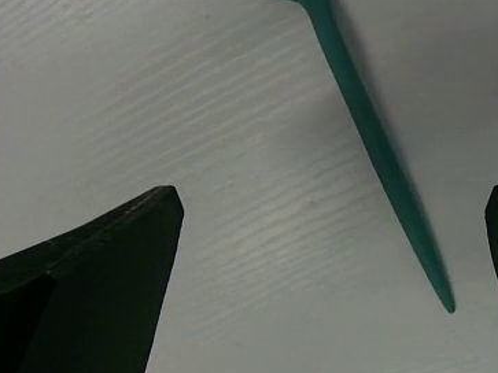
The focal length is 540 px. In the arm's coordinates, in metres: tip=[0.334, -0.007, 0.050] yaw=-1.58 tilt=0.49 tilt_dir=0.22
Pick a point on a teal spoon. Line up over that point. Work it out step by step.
Teal spoon: at (307, 3)
Spot straight below the gripper: (347, 136)
Gap right in the picture ≈ -0.011 m
Gap up in the picture ≈ 0.048 m
Picture right, in the arm's axes = (cos(yaw), sin(yaw)) = (cos(-1.58), sin(-1.58)) = (-0.009, -1.000)
Picture up, in the arm's axes = (-sin(yaw), cos(yaw)) = (1.000, -0.009)
Move = gap right × picture right + gap up × picture up = -0.011 × (-0.009, -1.000) + 0.048 × (1.000, -0.009) = (0.048, 0.011) m
Target = tip + move = (0.334, -0.007) + (0.048, 0.011) = (0.382, 0.004) m
Length of the move = √(0.048² + 0.011²) = 0.049 m
Lined up before moving (within 0.02 m)? 0.049 ≥ 0.02, so no
